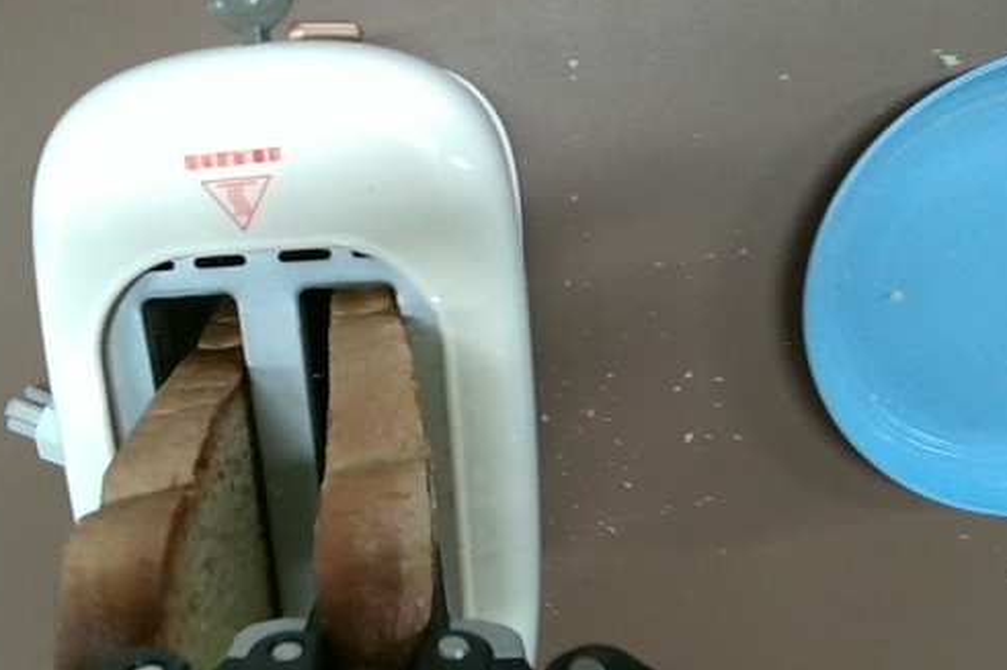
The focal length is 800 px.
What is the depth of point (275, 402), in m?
0.211
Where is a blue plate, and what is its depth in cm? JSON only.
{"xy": [948, 267], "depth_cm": 33.8}
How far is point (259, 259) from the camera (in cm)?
20.1
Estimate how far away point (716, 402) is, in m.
0.365
